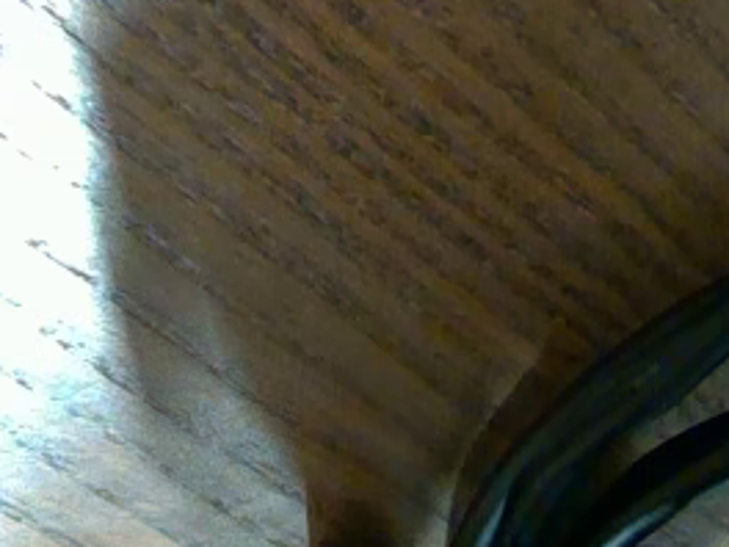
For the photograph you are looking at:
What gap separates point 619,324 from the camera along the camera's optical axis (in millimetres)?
80

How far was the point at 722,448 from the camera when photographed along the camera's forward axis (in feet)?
0.271

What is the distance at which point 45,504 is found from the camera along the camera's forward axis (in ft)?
0.299

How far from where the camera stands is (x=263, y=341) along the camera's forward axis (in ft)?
0.268

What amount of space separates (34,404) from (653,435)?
5.8 cm

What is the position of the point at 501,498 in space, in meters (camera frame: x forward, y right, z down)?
(0.086, 0.013, 0.022)

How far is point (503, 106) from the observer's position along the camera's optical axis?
0.232 ft

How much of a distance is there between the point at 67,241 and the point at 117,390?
0.60 inches

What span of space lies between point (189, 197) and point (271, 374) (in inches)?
0.72

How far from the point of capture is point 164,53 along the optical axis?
0.070m

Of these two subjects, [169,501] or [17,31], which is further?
[169,501]

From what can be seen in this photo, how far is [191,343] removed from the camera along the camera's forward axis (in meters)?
0.082

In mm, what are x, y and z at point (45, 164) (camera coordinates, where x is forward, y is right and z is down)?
(74, -25, -9)

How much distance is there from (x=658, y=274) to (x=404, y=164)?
0.99 inches

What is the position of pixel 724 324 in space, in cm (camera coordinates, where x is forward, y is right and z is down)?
(7.7, 3.2, 0.5)

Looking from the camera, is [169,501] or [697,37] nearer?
[697,37]

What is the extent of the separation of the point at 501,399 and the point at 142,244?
35mm

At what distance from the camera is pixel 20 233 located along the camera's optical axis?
77 mm

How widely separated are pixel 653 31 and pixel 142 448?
59mm

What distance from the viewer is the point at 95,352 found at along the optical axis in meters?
0.083
